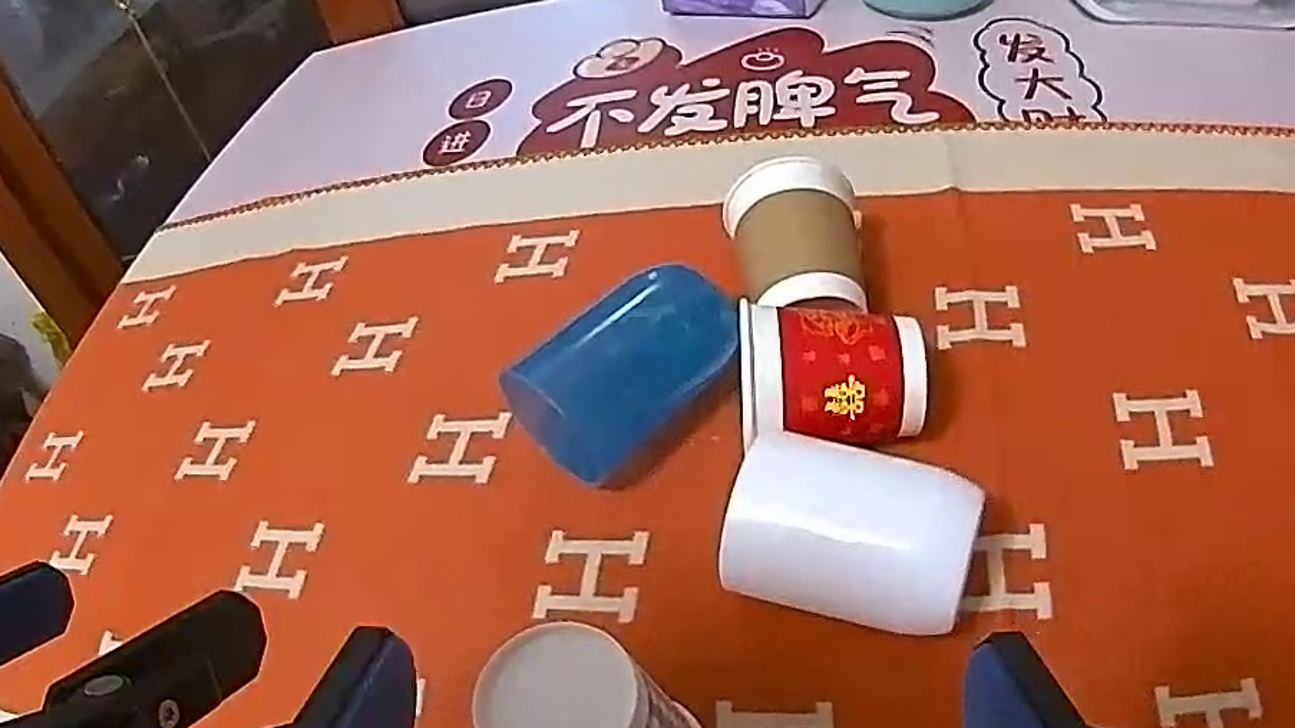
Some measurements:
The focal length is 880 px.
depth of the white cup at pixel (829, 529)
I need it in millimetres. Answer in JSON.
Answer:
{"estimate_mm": 324}
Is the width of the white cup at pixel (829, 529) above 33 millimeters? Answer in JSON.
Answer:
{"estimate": true}
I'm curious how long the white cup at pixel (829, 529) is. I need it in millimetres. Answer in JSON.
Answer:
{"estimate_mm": 93}
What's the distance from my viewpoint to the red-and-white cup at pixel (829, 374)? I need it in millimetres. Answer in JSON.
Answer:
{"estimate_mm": 370}
